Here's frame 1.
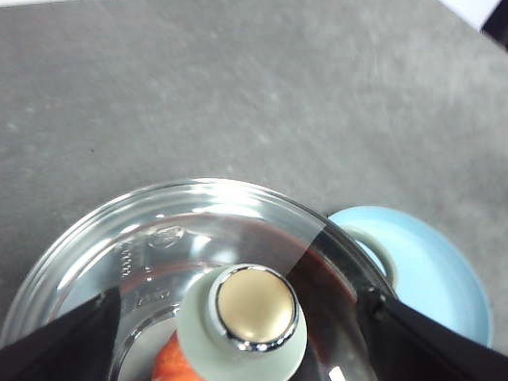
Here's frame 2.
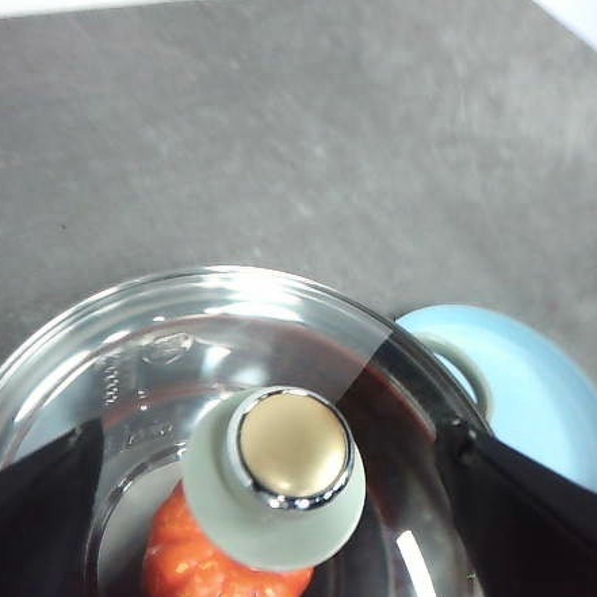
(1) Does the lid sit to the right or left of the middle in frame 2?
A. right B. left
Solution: B. left
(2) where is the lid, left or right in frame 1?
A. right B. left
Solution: B. left
